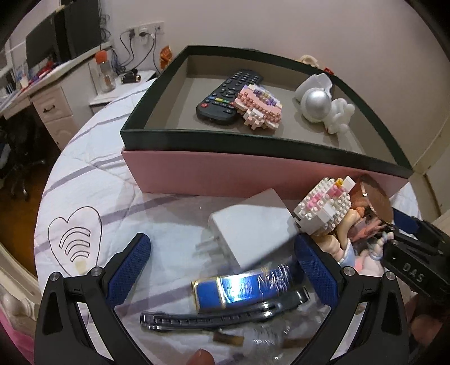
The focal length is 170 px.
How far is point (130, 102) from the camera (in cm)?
19.4
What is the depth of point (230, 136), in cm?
8.6
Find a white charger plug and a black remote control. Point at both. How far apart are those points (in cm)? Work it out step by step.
White charger plug: at (253, 225), depth ≈ 10.1 cm
Black remote control: at (228, 98), depth ≈ 18.1 cm
Gap in the image plane ≈ 12.3 cm
Depth gap = 18.1 − 10.1 = 8.0 cm
Total distance = √(gap in the image plane² + depth gap²) = √(12.3² + 8.0²) = 14.7 cm
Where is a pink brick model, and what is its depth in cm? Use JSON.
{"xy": [259, 108], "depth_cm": 15.3}
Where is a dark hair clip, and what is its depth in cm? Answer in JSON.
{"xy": [219, 316], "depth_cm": 7.3}
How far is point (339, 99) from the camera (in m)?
0.164
